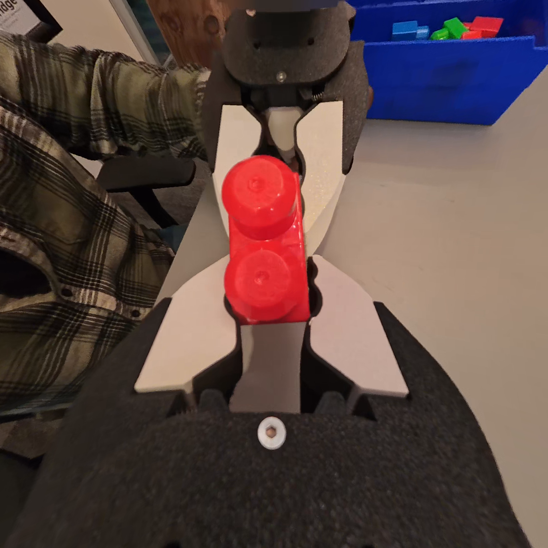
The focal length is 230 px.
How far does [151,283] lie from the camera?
0.399 metres

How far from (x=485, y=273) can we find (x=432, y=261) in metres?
0.054

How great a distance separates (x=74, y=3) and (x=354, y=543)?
241.2cm

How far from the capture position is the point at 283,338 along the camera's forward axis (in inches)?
10.68

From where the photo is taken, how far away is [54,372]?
0.282 m

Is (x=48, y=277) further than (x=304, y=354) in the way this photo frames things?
Yes

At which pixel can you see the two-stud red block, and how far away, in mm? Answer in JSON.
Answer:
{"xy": [264, 252], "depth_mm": 75}

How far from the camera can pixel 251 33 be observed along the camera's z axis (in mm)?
132

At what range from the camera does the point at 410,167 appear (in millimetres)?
324

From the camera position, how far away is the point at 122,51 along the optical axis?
165.0 cm

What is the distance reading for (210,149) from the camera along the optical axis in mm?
142

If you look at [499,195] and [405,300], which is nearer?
[405,300]

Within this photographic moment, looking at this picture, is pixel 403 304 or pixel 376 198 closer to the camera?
pixel 403 304

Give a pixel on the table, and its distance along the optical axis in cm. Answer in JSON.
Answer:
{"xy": [444, 237], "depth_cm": 28.1}

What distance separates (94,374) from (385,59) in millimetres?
410

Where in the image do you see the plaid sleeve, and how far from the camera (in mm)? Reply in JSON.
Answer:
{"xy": [89, 104], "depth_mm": 319}

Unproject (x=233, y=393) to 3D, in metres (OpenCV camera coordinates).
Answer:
(-0.046, 0.134, 0.259)

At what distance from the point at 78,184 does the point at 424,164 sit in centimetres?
47.8

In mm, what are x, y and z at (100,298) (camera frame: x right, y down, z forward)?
(-243, 34, 323)

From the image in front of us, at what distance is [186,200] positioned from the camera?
1.391 metres
